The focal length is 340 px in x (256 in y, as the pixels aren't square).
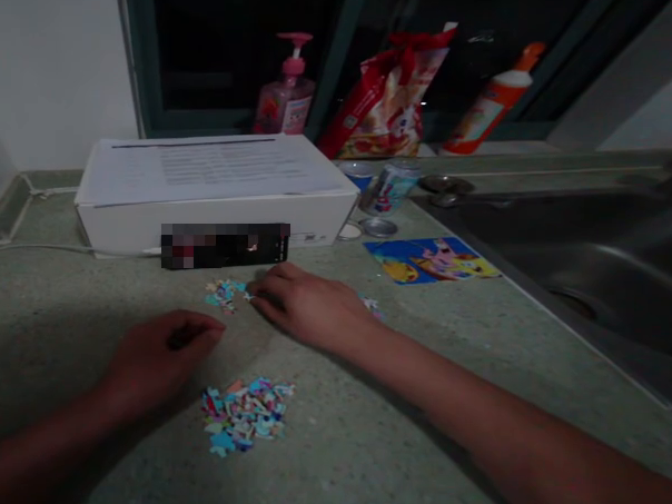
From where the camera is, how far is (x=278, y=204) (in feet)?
1.398

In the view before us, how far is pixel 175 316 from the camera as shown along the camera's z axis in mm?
292

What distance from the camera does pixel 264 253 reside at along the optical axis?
0.468 meters

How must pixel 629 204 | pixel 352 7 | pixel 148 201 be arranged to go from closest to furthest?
pixel 148 201 → pixel 352 7 → pixel 629 204

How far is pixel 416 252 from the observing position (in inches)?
22.68

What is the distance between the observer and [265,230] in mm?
453

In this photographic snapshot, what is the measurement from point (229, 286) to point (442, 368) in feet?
0.764

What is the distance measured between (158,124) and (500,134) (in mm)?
815

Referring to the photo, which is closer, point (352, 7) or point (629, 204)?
point (352, 7)

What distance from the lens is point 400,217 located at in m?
0.651

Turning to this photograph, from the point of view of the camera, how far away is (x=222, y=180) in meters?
0.414

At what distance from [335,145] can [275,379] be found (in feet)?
1.817

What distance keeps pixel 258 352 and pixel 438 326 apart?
21.1 cm

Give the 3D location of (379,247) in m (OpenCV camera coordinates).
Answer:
(0.057, -0.010, 0.569)

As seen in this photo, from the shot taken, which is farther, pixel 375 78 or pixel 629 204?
pixel 629 204

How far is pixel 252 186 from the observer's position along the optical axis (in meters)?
0.415

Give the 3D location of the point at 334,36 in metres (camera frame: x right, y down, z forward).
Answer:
(0.000, -0.489, 0.605)

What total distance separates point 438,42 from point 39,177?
0.736 meters

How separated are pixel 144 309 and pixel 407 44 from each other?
25.48 inches

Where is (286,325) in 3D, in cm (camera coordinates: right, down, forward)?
(-5.2, 10.2, 37.4)

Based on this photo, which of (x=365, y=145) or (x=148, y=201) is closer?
(x=148, y=201)

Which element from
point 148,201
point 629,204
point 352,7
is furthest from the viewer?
point 629,204

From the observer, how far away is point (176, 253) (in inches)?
15.36
